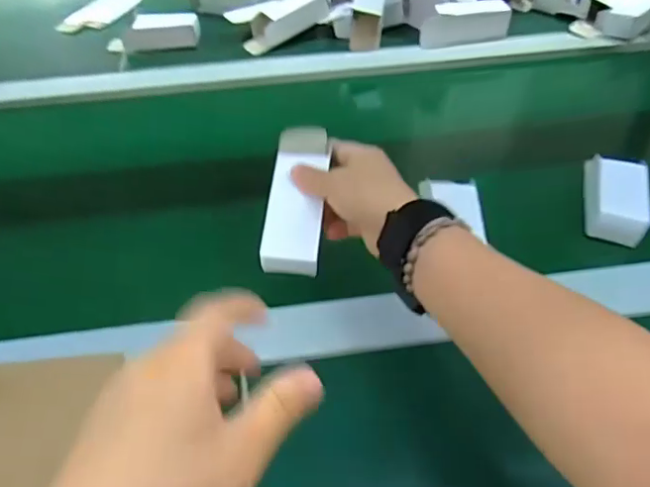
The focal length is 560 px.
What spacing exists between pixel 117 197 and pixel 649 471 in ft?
2.19

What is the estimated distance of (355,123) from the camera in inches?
40.20

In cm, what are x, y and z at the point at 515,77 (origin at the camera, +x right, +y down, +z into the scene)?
(31.6, -27.5, 93.0)

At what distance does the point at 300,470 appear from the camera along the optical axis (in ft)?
1.49

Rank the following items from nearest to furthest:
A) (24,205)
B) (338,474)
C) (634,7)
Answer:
(338,474) < (24,205) < (634,7)

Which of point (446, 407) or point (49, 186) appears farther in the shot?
point (49, 186)

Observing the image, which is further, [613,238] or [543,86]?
[543,86]

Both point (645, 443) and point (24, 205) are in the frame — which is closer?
point (645, 443)

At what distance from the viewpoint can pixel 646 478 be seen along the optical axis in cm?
23.1

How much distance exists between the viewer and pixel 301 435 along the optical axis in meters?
0.47

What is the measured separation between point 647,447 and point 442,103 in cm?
84.9

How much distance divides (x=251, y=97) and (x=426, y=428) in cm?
60.5

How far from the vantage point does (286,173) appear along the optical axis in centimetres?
43.8

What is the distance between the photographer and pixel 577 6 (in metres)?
0.86

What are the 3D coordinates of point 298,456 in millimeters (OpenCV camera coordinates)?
(-22, 177, 458)

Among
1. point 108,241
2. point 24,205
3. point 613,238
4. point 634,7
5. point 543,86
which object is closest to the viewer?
point 613,238

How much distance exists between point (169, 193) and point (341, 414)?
449 millimetres

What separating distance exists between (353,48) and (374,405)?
0.54 meters

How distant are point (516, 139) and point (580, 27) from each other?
0.21 m

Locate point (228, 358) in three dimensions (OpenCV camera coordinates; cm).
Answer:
(-4.1, 4.9, 23.3)

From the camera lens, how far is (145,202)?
0.76m

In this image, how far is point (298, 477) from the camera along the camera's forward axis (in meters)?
0.45

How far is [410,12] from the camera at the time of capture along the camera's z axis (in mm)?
857
